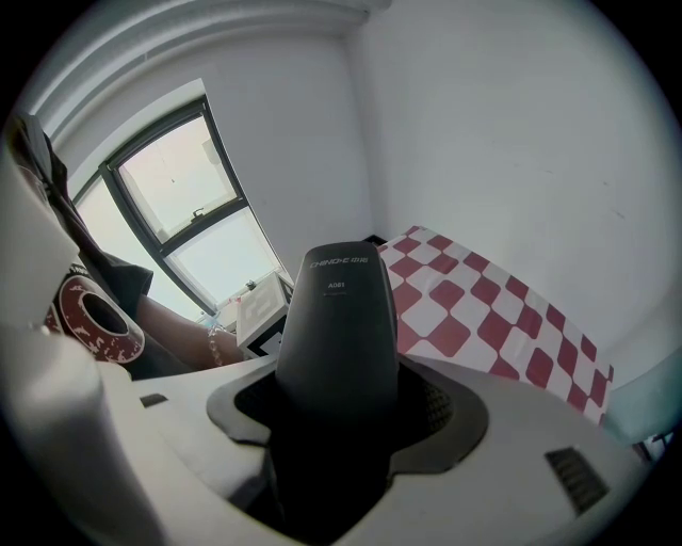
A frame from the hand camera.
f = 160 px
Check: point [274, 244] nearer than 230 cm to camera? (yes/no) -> Yes
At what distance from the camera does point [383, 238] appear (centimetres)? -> About 170.4 cm from the camera.
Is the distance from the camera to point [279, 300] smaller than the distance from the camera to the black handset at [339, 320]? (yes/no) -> No
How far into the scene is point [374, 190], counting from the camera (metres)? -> That's 1.402 m.
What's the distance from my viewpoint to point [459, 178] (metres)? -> Around 0.728 m.
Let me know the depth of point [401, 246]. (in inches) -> Maybe 20.3 in.
